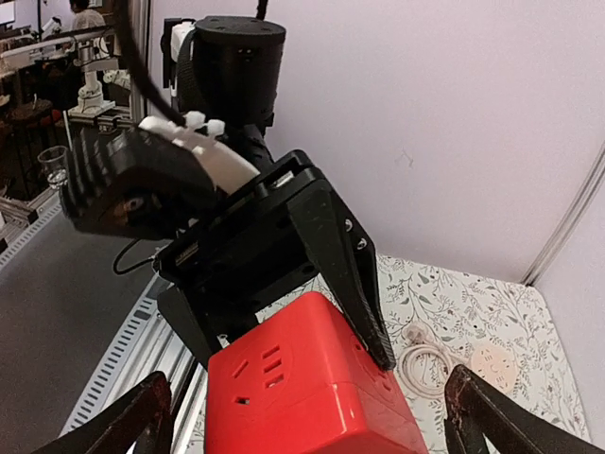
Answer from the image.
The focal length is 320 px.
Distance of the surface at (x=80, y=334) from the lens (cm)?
The camera is 41.0 centimetres from the surface at (x=80, y=334).

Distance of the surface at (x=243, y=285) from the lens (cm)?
The camera is 17.9 centimetres from the surface at (x=243, y=285).

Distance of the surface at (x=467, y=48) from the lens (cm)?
The camera is 46.3 centimetres from the surface at (x=467, y=48).

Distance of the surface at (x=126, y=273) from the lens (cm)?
The camera is 52.8 centimetres from the surface at (x=126, y=273).

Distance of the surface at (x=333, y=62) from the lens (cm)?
The camera is 52.9 centimetres from the surface at (x=333, y=62).

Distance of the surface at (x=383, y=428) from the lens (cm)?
The camera is 7.3 centimetres from the surface at (x=383, y=428).

